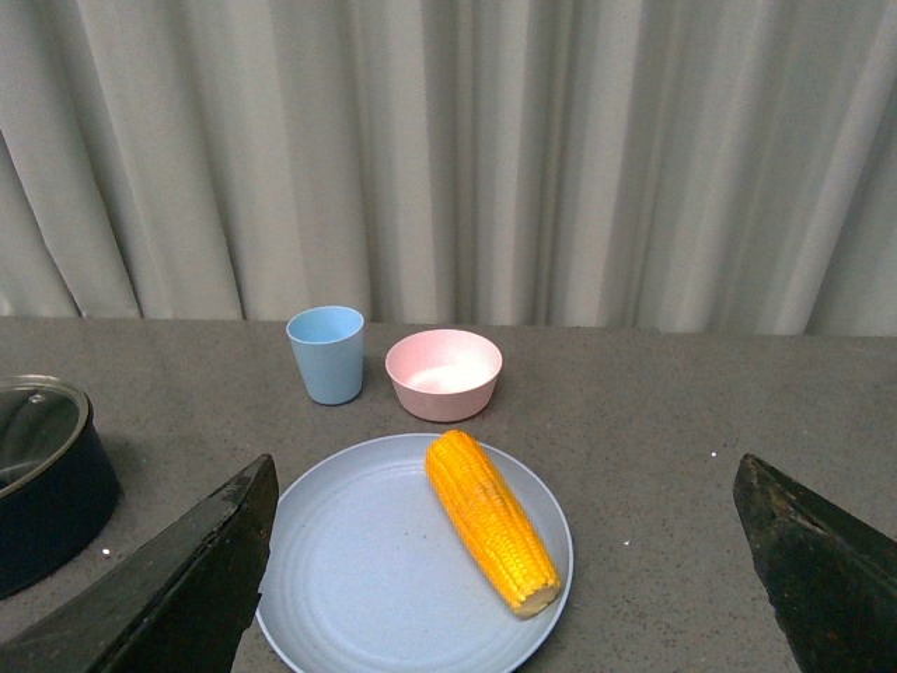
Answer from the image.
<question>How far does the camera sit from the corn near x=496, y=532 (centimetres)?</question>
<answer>38.1</answer>
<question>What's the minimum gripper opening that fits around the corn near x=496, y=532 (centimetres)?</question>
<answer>4.8</answer>
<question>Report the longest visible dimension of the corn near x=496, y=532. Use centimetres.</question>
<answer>15.1</answer>
